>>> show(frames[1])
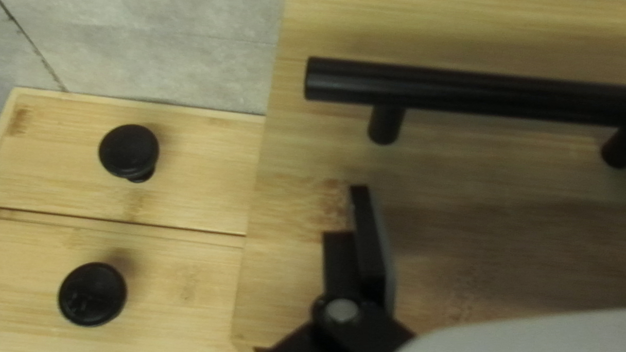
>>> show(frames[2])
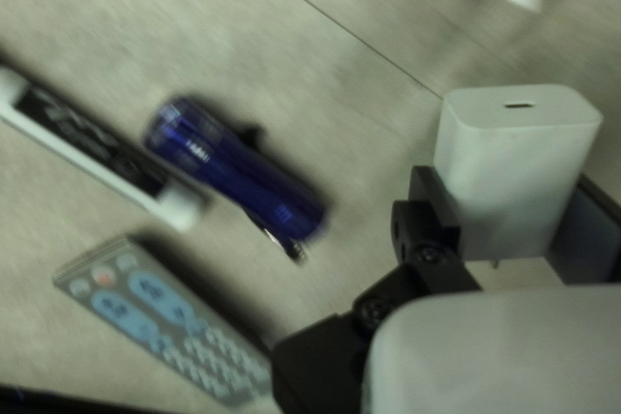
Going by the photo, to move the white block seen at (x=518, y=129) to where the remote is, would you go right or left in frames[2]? Left
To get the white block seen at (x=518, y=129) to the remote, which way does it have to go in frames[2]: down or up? Down
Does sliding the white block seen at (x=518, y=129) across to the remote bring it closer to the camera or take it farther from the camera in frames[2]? Farther
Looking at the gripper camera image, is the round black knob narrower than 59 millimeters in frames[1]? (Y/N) Y
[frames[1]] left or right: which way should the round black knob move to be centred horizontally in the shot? Right
